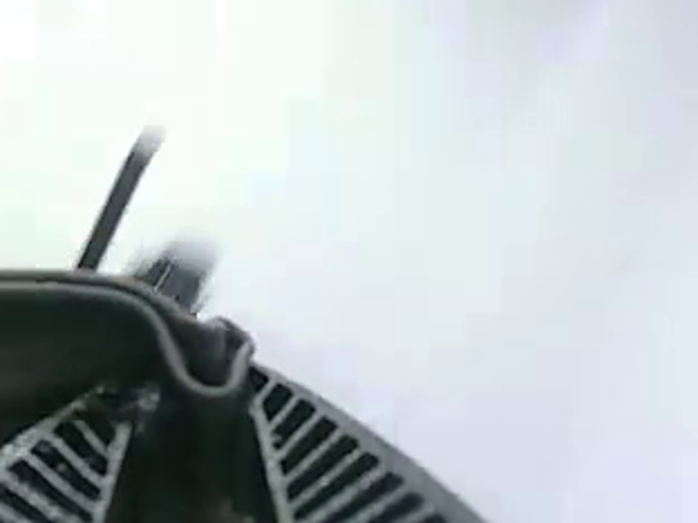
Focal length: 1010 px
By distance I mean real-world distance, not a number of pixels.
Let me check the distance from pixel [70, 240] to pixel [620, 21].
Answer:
1153 millimeters
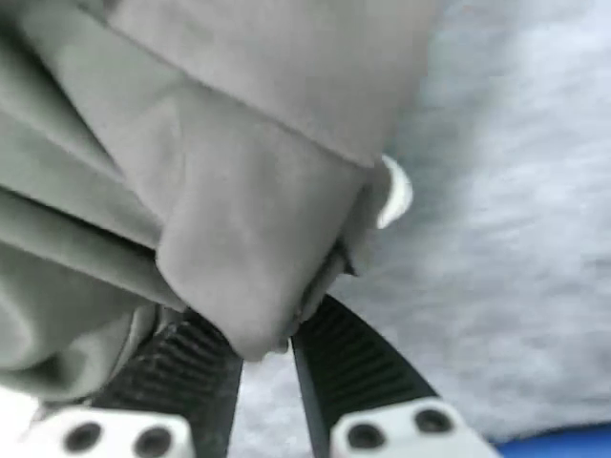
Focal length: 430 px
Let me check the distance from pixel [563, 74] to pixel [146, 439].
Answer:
94 millimeters
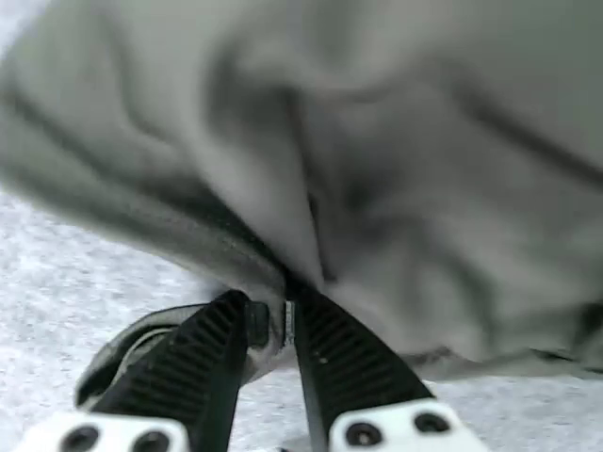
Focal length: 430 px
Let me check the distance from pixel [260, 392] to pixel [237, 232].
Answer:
95 millimeters
